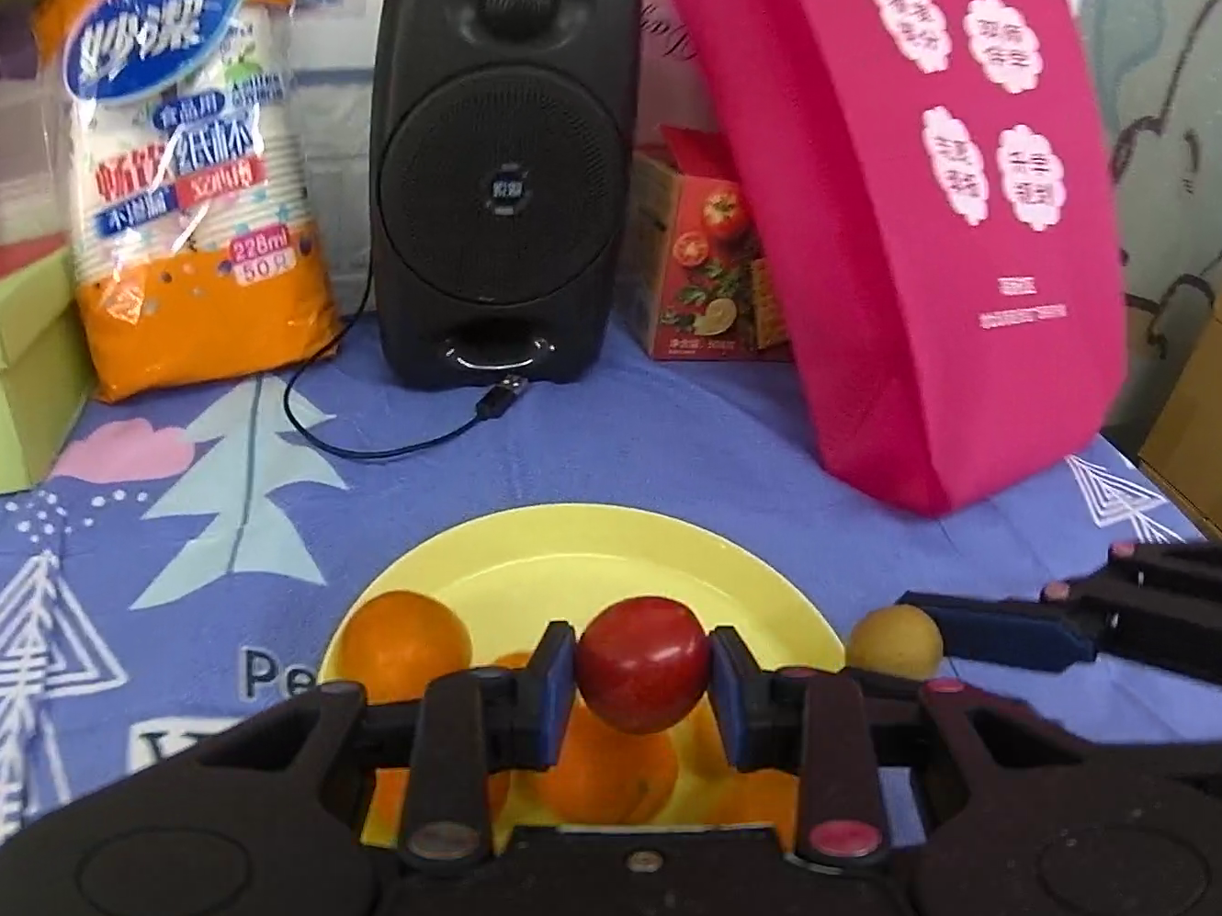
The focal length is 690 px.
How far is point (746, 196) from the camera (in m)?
0.33
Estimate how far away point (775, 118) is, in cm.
30.1
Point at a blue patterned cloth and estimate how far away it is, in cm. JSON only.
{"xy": [111, 604], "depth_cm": 20.4}
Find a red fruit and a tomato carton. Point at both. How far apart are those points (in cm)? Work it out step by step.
Red fruit: pixel (641, 663), depth ≈ 13.2 cm
Tomato carton: pixel (708, 262), depth ≈ 36.7 cm
Offset across the image ≈ 16.0 cm
Depth offset = 36.7 - 13.2 = 23.5 cm
Distance = sqrt(offset across the image^2 + depth offset^2) = sqrt(16.0^2 + 23.5^2) = 28.4 cm
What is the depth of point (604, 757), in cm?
17.3
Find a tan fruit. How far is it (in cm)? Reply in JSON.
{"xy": [897, 640], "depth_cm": 15.8}
